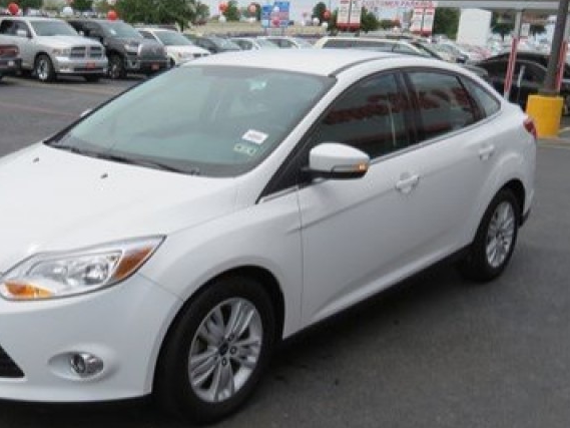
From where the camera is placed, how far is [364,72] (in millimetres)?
4286

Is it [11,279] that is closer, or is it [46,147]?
[11,279]

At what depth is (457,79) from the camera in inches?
205

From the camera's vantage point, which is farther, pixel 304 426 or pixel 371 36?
pixel 371 36

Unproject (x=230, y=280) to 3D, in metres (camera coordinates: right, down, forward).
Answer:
(-0.24, 0.29, 3.31)

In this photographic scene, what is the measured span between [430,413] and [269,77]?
1.96 m

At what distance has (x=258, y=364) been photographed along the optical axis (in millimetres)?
3577

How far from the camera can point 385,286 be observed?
14.3 feet

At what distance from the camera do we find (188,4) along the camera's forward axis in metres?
43.3

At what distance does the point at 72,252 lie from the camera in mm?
2984

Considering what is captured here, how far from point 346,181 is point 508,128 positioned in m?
2.06

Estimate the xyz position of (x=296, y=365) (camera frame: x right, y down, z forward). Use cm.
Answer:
(6, 81, 409)

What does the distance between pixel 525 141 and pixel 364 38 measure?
15.4 m

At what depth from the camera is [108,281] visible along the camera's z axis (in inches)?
116

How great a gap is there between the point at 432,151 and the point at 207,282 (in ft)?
6.49

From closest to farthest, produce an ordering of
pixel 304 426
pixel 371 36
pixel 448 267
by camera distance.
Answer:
1. pixel 304 426
2. pixel 448 267
3. pixel 371 36

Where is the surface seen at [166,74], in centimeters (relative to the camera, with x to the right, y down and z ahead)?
(-75, -88, 479)

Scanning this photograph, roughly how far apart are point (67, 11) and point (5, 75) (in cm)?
3954

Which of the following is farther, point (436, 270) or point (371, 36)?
point (371, 36)

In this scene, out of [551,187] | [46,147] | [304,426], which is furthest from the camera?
[551,187]

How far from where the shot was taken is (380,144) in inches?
168

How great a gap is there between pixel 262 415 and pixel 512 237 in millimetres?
2975

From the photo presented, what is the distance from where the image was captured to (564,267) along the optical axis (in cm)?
627
